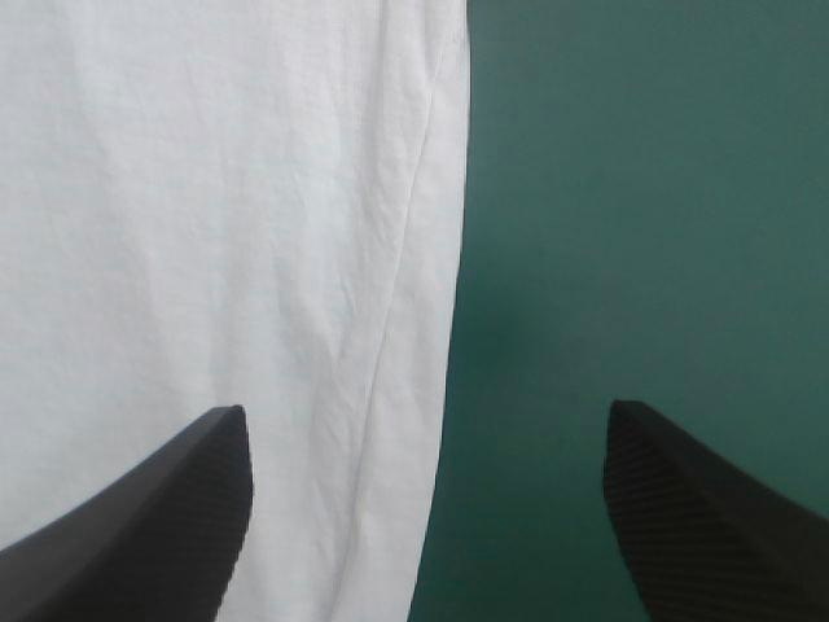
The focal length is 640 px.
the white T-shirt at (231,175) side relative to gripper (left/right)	left
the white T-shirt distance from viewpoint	23.8 centimeters
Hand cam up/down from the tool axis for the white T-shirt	up
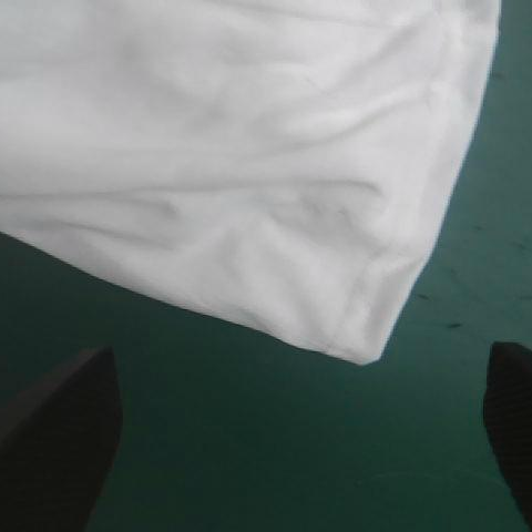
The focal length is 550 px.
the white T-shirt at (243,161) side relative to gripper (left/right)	left
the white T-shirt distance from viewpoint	19.2 centimeters
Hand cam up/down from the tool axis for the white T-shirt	up
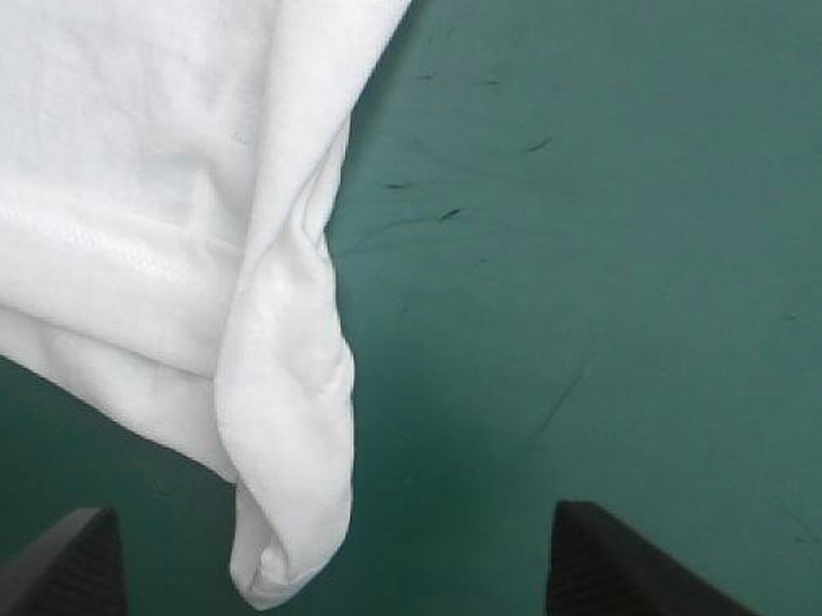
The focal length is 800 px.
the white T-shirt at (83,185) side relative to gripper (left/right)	left
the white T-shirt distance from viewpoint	24.4 centimeters
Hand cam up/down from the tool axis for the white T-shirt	up
